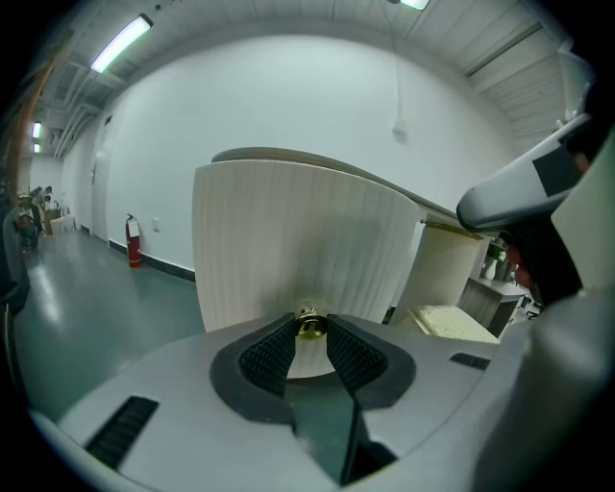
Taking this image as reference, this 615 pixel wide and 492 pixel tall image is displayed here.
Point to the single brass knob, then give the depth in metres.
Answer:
(309, 326), 0.096 metres

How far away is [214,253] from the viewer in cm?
10.9

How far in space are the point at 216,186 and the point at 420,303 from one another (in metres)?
0.770

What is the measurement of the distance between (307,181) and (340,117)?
38.04 inches

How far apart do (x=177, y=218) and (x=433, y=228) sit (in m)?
1.569

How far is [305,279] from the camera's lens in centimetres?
10.7

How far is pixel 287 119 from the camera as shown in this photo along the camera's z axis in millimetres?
704

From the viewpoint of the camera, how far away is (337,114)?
2.285ft

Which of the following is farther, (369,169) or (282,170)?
(369,169)

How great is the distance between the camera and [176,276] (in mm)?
954

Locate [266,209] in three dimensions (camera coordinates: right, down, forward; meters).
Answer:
(-0.029, -0.024, 0.096)

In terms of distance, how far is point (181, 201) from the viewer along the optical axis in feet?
2.665

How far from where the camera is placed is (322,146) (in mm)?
745

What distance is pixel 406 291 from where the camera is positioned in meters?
0.638

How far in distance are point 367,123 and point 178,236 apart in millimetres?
1526

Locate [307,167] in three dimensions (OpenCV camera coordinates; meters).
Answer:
(-0.001, -0.051, 0.089)

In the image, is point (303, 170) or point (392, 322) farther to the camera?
point (392, 322)

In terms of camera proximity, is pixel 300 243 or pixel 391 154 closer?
pixel 300 243
